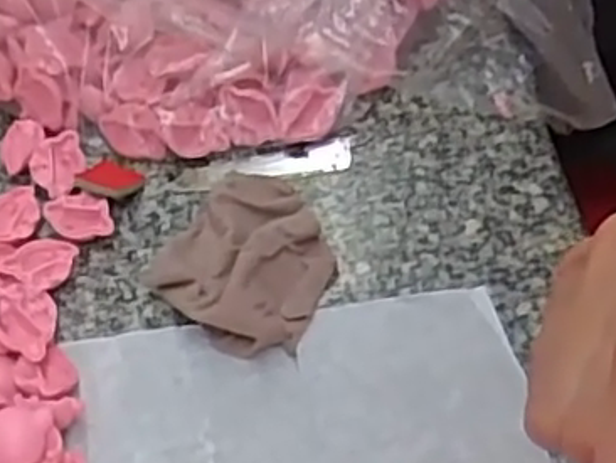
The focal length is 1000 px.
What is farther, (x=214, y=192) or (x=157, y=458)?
(x=214, y=192)

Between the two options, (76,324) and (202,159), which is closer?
(76,324)

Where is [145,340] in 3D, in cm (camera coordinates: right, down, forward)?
(-7.8, 5.2, 47.2)

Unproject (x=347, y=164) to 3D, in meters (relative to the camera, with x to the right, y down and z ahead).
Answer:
(0.020, -0.035, 0.527)

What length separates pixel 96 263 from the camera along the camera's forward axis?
0.503 m

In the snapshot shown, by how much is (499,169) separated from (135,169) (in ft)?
0.628

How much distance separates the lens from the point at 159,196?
0.526 metres

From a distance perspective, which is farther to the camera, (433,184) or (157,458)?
(433,184)

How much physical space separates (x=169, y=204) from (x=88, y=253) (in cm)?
5.0

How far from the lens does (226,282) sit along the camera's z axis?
471 millimetres

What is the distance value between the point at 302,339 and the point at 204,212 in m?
0.086

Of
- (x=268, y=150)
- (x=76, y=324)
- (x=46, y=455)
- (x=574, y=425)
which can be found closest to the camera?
(x=574, y=425)

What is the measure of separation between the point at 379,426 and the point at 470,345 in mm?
56

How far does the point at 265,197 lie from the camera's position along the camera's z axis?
0.506m

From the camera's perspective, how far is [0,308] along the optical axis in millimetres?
459

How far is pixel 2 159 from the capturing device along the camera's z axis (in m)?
0.536

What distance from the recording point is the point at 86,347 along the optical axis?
0.475 metres

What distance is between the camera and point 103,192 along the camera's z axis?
0.509 metres

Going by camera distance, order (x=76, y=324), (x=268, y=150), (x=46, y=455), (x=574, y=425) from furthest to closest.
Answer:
(x=268, y=150) > (x=76, y=324) > (x=46, y=455) > (x=574, y=425)

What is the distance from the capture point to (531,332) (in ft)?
1.515

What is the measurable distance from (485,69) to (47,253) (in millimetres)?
253

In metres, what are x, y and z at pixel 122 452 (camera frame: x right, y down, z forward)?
(-0.084, 0.099, 0.443)
